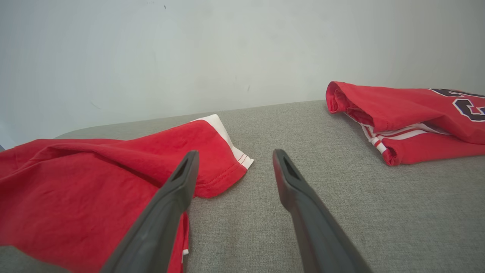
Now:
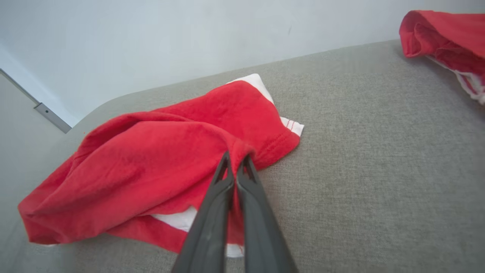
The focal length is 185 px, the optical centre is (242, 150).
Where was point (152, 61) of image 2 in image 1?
[122, 98]
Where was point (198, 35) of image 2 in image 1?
[171, 80]
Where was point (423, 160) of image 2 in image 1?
[337, 183]
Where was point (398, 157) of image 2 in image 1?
[321, 182]
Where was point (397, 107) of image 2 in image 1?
[322, 147]
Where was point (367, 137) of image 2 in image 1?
[301, 168]
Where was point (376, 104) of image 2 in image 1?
[308, 144]
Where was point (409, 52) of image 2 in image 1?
[332, 109]
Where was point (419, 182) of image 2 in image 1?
[334, 198]
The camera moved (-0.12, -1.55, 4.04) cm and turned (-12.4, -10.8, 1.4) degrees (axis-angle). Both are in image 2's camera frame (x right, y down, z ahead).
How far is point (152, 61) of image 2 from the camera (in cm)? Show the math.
In image 1: (122, 98)
Lens distortion: small
With the camera's turn undone = (122, 98) rotated by (12.4, 10.8, -1.4) degrees = (158, 62)
Parallax in x = 158 − 152 = 6 px, too small to triangulate
Estimated depth ≈ 58.9 cm
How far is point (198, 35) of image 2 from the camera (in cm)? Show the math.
In image 1: (171, 80)
Lens distortion: small
With the camera's turn undone = (171, 80) rotated by (12.4, 10.8, -1.4) degrees = (201, 37)
Parallax in x = 201 − 198 = 3 px, too small to triangulate
Estimated depth ≈ 49.7 cm
